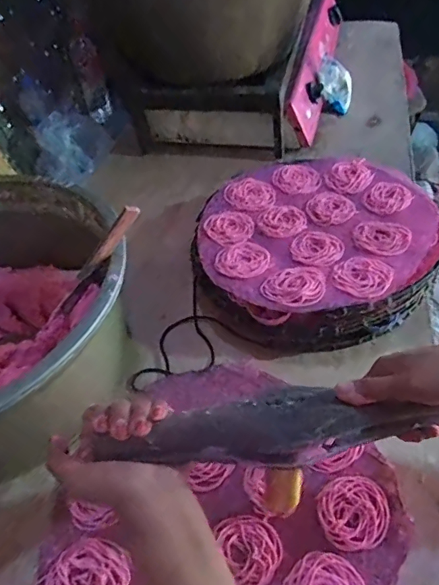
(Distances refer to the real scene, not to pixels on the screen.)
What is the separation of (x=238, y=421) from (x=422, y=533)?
0.234m

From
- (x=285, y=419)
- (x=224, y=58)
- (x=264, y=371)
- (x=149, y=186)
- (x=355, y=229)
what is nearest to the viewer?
(x=285, y=419)

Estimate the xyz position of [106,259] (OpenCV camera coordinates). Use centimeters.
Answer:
(-12.1, -3.5, 52.8)

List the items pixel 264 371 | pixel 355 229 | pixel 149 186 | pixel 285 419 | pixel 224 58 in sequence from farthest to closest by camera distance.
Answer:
pixel 149 186, pixel 224 58, pixel 355 229, pixel 264 371, pixel 285 419

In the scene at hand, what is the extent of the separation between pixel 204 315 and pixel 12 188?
31.7 centimetres

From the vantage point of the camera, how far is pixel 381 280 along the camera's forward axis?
1.886ft

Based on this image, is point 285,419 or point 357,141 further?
point 357,141

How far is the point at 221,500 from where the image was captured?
488mm

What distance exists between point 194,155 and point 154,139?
91mm

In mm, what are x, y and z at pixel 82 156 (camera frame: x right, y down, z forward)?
(-292, -294, 1063)

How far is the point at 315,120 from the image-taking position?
1.022m

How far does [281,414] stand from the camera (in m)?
0.369

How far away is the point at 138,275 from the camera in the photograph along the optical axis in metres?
0.746

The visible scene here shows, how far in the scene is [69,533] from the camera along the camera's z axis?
48.0 cm

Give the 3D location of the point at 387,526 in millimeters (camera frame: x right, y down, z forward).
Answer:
(168, 233, 435)

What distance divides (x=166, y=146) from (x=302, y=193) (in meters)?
0.430

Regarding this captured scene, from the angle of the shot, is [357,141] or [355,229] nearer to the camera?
[355,229]

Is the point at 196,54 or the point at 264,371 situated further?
the point at 196,54

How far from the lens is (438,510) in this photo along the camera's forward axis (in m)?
0.441

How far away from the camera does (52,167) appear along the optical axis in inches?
44.73

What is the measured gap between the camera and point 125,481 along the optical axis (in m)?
0.375

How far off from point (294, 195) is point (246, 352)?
275 millimetres

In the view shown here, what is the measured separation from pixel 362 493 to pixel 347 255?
0.313m
